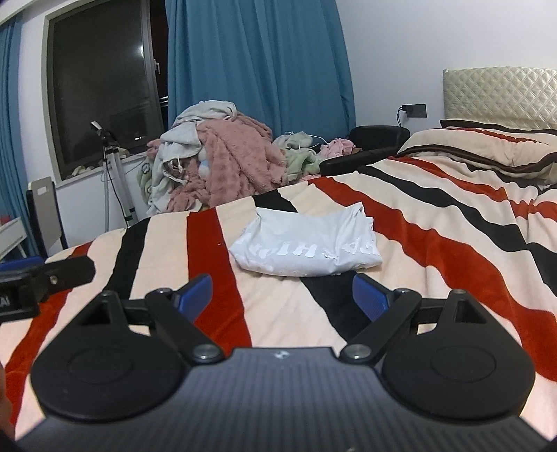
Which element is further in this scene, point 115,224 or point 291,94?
point 291,94

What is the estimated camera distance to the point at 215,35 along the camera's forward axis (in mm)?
1443

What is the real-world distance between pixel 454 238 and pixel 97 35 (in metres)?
2.432

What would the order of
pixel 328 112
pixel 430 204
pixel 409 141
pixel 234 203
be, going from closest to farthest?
1. pixel 430 204
2. pixel 234 203
3. pixel 409 141
4. pixel 328 112

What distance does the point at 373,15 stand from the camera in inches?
53.03

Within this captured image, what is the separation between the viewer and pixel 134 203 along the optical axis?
156.1 centimetres

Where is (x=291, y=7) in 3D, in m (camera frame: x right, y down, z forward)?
(0.070, -1.640, 1.543)

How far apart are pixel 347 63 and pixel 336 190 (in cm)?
163.7

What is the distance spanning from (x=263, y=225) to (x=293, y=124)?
150.9 centimetres

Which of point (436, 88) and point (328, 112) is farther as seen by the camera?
point (328, 112)

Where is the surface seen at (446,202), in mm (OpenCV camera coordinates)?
(427, -35, 577)

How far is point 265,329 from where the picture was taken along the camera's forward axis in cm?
33.5

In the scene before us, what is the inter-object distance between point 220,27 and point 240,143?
1022 mm

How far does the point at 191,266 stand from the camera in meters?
0.500

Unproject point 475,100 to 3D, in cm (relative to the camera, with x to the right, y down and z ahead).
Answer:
(91.5, -54.9, 88.2)

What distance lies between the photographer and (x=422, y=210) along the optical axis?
0.569 metres

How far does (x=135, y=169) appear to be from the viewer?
5.009 feet

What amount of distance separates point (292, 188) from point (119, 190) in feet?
3.759

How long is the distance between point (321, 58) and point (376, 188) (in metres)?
1.553

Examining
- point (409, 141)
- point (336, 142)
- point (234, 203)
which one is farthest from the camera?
point (336, 142)

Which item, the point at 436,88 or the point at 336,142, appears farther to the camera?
the point at 336,142

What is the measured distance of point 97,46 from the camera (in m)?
1.270

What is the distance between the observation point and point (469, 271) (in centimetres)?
31.8
